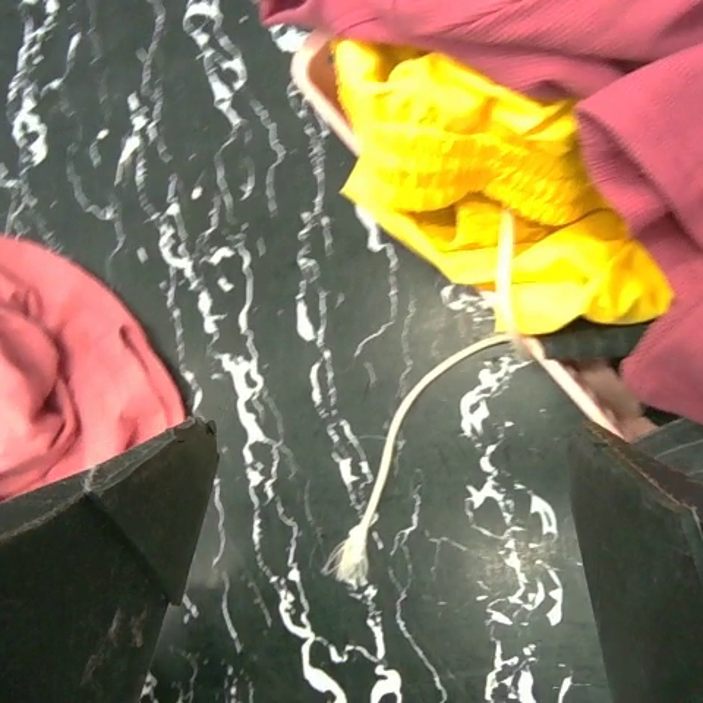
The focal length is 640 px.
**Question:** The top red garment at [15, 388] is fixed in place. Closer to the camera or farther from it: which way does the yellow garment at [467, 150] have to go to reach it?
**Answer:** Farther.

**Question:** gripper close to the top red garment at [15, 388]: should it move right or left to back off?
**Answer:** Right.

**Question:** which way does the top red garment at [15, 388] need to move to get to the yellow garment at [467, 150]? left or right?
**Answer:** Right.

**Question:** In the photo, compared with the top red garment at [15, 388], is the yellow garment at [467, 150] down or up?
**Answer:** Up.

